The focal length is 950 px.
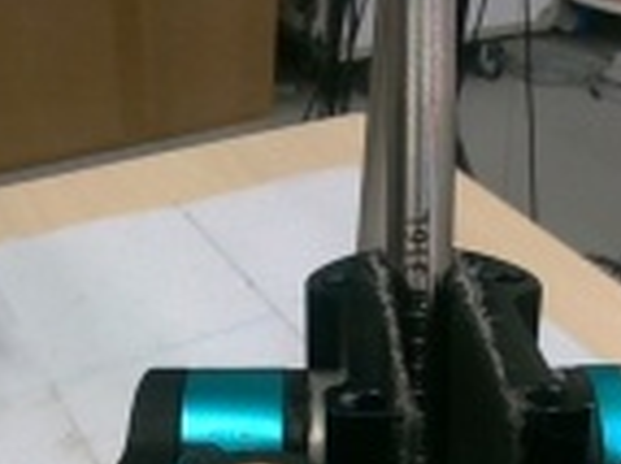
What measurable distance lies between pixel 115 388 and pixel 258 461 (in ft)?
1.32

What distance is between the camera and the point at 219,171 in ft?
2.23

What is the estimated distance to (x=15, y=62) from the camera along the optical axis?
1887 millimetres

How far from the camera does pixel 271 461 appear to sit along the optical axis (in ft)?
0.23

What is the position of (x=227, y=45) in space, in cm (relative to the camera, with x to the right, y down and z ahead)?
(-18.4, -41.4, 214.7)

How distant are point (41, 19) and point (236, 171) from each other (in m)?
1.33

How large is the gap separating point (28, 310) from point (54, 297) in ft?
0.06

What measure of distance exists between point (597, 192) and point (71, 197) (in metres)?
1.69

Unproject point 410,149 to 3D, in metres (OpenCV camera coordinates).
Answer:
(0.011, -0.009, 0.103)

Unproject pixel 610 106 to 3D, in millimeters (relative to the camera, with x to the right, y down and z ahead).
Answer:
(801, -334, 2548)

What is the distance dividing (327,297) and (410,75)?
25mm

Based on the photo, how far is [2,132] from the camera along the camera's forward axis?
1944 mm

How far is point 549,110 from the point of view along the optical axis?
2493 mm

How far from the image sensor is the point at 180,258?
22.15 inches

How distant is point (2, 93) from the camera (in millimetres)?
1904

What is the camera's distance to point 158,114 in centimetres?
213.3

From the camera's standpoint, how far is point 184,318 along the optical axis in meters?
0.51
